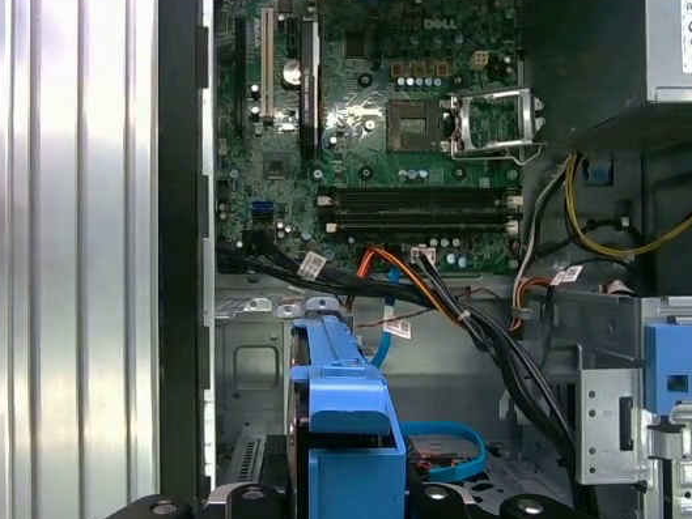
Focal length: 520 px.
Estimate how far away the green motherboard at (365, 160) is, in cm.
42.4
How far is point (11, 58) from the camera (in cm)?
43.2
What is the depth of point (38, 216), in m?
0.429
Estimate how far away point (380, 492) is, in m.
0.117
